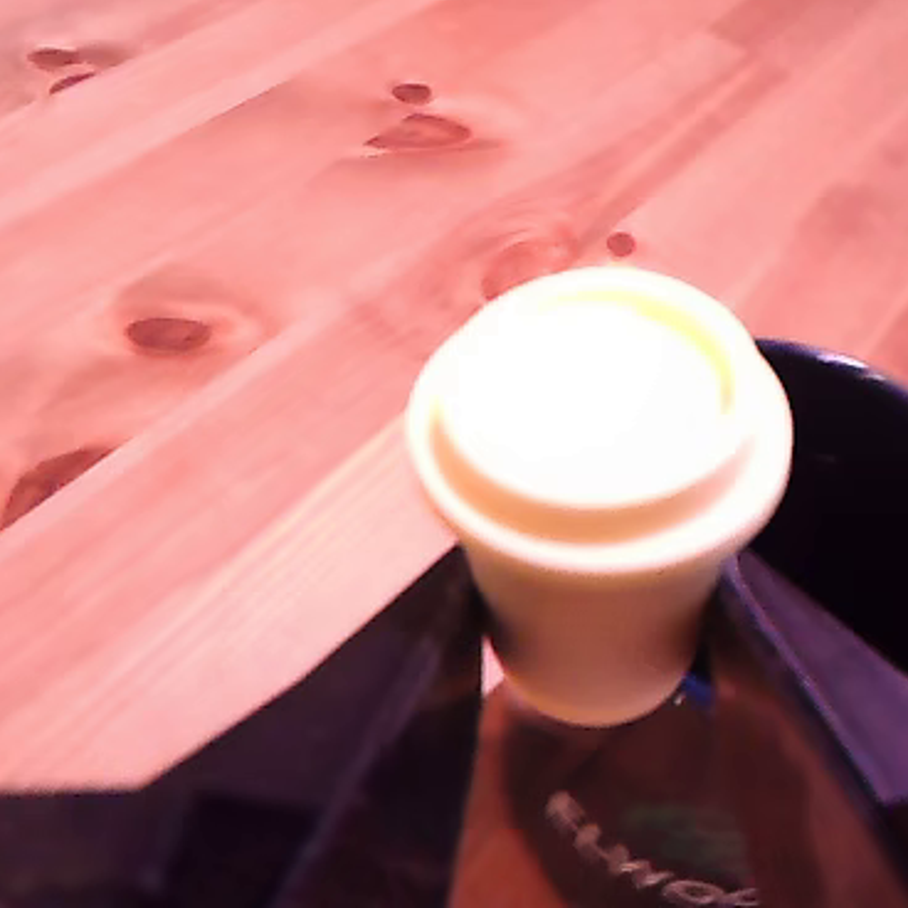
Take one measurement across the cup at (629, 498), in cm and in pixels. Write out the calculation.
Real span ≈ 4.2 cm
Edges: (534, 283), (695, 646)
Span in pixels = √((695 - 534)² + (646 - 283)²) = 397 px
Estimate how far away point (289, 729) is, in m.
0.089
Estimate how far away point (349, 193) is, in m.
0.377
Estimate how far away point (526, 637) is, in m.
0.111
